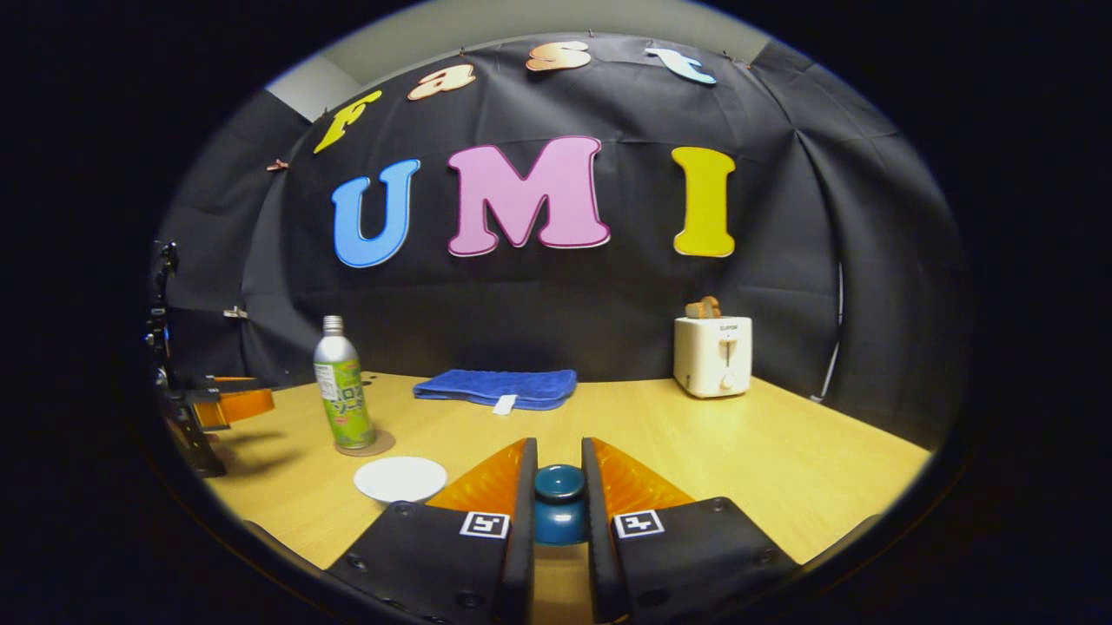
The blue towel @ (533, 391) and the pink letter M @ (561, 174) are 54.8 centimeters apart.
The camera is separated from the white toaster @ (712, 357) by 44.6 centimeters.
